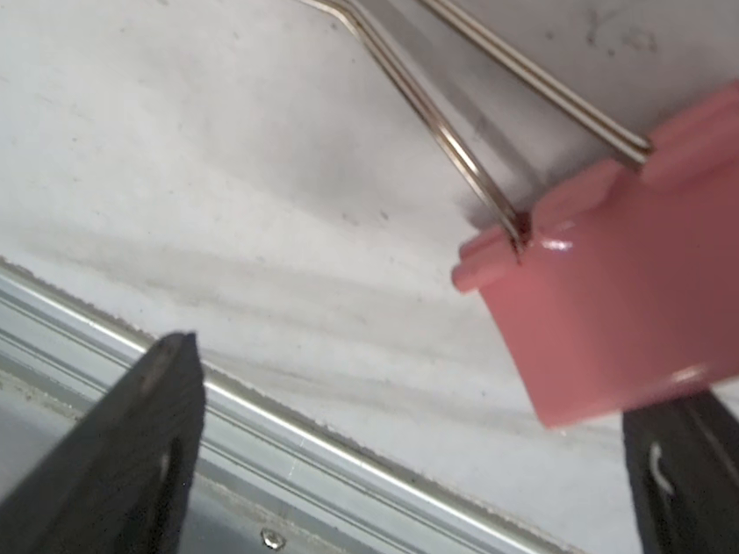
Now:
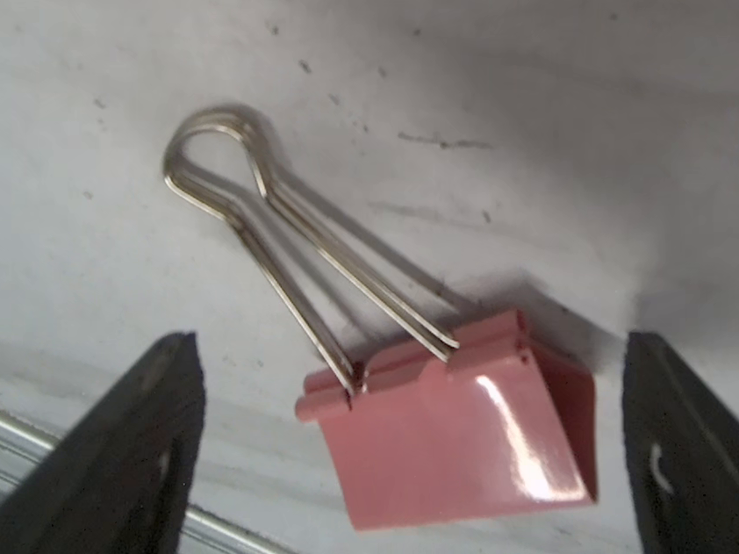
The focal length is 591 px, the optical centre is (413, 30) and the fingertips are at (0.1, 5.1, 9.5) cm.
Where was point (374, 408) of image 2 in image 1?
[550, 256]
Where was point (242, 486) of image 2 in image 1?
[394, 407]
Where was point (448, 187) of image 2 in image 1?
out of view
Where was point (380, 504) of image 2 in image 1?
[572, 388]
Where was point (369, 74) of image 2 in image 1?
out of view
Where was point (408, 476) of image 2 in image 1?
[607, 341]
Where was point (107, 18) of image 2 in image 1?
out of view
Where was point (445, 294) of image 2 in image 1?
[600, 37]
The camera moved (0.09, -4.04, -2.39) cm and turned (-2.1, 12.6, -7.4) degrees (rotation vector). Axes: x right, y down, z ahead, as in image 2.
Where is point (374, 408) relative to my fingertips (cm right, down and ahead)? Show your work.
In image 1: (550, 256)
Lens distortion: small
Corrected for the turn = (550, 256) rotated by (2.1, -12.6, 7.4) degrees = (389, 234)
Parallax in y = 234 - 408 = -174 px
Pixels from centre = 234 - 30 = 204 px
Depth = (focal length · move down - pixels from centre · move ahead) / parallax = (591 · (-4.04) - 204 · (-2.39)) / (-174) = (-2387.64 - (-487.56)) / (-174) = -1900.08 / (-174) = 10.9 cm
Right of the camera ≈ -0.7 cm
Down from the camera ≈ 6.5 cm
Offset = (right, down, depth) - fingertips = (-0.7, 6.5, 10.9) - (0.1, 5.1, 9.5) = (-0.8, 1.4, 1.4) cm
Between the fingers? no
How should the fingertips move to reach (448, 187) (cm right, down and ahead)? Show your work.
In image 1: out of view, so can't triangulate
Depth by eye ≈ 8.5 cm
Right of the camera ≈ 0.5 cm
Down from the camera ≈ 2.1 cm
Offset = (right, down, depth) - fingertips = (0.5, 2.1, 8.5) - (0.1, 5.1, 9.5) = (0.4, -3.0, -1.0) cm
Between the fingers? no
